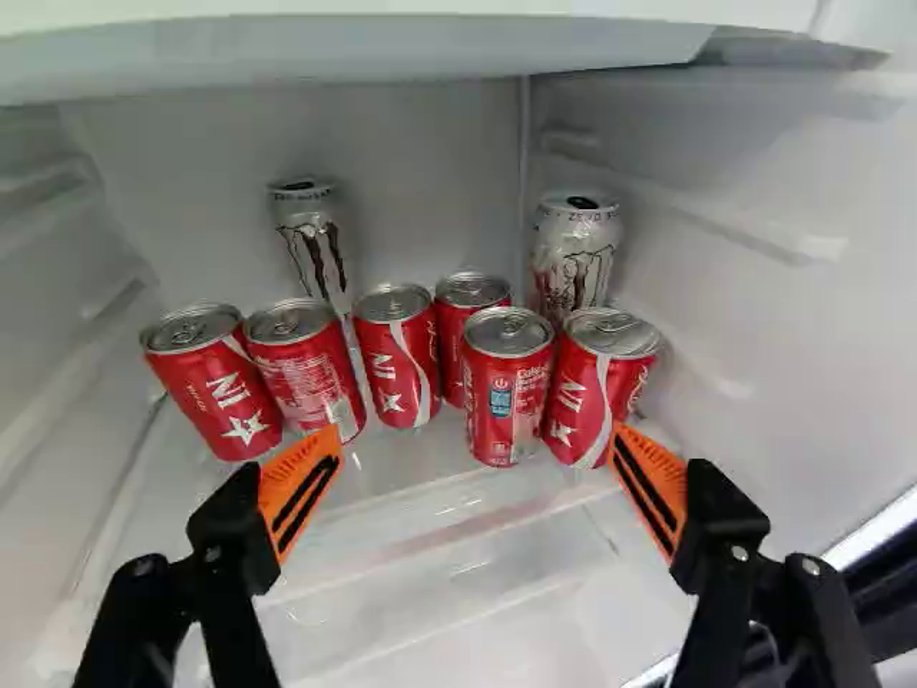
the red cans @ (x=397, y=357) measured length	110 millimeters.
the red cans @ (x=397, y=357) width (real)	51 millimeters.
